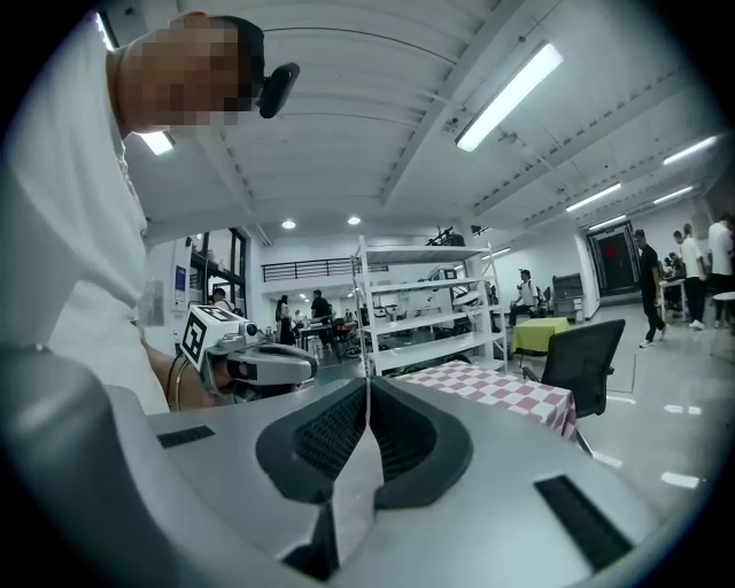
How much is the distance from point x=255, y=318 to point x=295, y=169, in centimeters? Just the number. 607.9
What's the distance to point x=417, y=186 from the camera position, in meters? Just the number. 2.303
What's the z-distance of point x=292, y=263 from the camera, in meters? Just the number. 7.106
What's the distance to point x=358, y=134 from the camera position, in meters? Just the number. 1.365
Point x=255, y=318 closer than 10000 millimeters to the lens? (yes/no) Yes.
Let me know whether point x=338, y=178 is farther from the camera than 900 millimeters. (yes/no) Yes.
